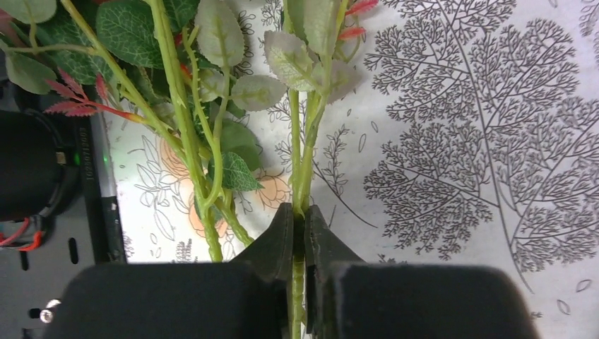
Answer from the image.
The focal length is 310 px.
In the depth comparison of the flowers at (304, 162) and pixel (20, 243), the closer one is the flowers at (304, 162).
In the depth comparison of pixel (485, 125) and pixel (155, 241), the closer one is pixel (485, 125).
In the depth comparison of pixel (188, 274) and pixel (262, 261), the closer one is pixel (188, 274).
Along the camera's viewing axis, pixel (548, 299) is five inches out.
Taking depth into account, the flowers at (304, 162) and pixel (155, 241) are four inches apart.
